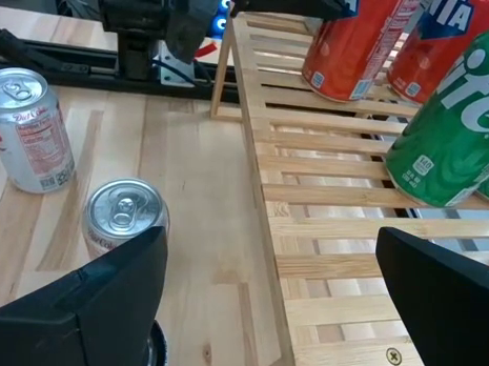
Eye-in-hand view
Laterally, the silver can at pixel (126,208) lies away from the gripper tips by 10 centimeters to the left.
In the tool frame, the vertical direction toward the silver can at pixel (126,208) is down.
